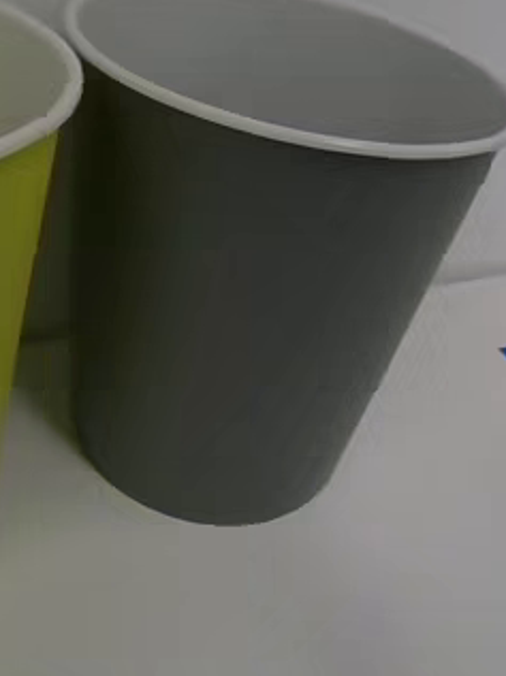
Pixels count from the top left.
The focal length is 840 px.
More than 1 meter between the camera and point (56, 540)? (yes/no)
no

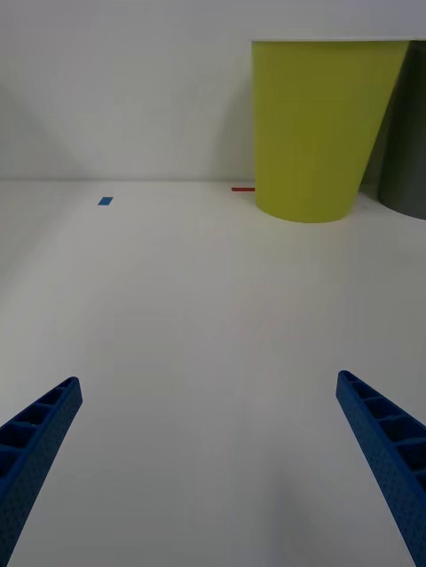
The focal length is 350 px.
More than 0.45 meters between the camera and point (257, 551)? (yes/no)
no

